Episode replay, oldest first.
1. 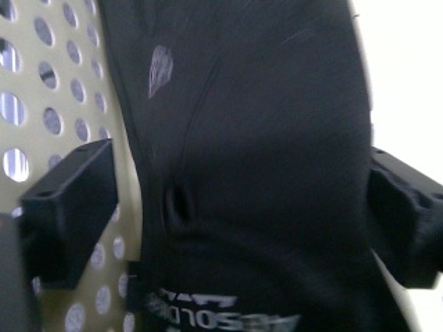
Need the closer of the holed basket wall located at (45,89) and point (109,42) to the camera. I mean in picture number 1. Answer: The holed basket wall located at (45,89)
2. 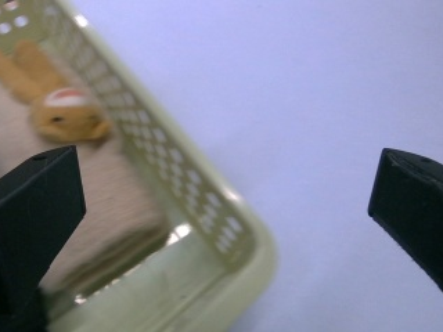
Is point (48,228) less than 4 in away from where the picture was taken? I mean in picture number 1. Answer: Yep
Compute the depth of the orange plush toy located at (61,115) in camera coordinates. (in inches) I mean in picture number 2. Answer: 6.7 in
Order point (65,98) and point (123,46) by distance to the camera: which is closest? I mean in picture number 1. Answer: Point (65,98)
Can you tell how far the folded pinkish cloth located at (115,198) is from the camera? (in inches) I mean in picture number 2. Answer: 6.5 in
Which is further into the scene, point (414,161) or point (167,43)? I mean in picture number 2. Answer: Point (167,43)
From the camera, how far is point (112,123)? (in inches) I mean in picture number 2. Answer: 7.5 in
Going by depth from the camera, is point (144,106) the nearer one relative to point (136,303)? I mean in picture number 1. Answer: Nope
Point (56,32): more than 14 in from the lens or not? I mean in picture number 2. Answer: Nope
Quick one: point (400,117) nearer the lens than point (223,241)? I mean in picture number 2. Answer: Nope
